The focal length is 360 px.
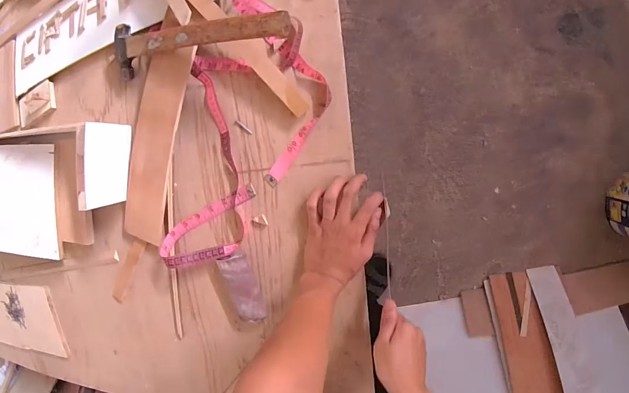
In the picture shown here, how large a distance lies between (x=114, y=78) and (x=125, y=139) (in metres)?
0.116

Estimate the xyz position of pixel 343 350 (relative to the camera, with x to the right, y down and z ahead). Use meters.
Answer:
(0.043, 0.245, 0.535)

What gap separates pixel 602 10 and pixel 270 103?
155.2 cm

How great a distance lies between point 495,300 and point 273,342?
111.9cm

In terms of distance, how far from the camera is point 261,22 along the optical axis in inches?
15.00

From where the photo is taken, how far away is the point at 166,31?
0.435 metres

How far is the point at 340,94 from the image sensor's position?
1.611 feet

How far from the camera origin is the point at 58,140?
48.6 centimetres

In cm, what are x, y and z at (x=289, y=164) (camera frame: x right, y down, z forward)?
(-3.6, -4.6, 50.6)

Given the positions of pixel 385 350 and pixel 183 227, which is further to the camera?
pixel 183 227

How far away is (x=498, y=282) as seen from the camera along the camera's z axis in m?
1.208

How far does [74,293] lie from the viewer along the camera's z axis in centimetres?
58.4

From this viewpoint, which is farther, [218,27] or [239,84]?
[239,84]

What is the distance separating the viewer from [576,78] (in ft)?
3.608

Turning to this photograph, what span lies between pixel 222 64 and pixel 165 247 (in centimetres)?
28.8

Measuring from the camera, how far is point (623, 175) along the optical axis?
1.042 m

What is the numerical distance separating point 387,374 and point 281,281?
0.210 meters

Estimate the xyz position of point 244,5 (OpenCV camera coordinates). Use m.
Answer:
(-0.109, -0.282, 0.471)

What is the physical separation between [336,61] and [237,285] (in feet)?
1.155

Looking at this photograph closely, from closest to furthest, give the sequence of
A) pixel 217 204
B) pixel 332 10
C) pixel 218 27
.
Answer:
pixel 218 27, pixel 332 10, pixel 217 204

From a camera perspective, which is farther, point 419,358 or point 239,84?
point 239,84

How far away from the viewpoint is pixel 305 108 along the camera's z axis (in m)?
0.484

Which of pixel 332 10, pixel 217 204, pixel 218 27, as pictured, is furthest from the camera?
pixel 217 204
